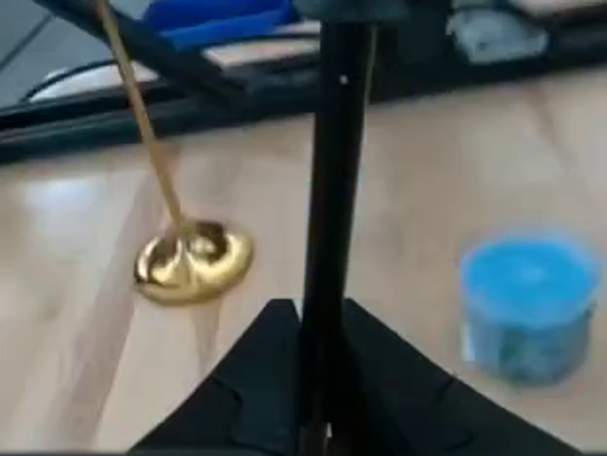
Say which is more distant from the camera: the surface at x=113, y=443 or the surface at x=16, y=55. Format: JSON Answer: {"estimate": "surface at x=16, y=55"}
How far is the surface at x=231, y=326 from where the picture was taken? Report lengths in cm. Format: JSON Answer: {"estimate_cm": 30.1}
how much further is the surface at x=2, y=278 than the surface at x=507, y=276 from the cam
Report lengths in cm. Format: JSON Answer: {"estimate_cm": 11.3}
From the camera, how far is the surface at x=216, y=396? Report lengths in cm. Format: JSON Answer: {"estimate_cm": 6.9}
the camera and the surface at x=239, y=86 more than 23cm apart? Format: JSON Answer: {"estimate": true}
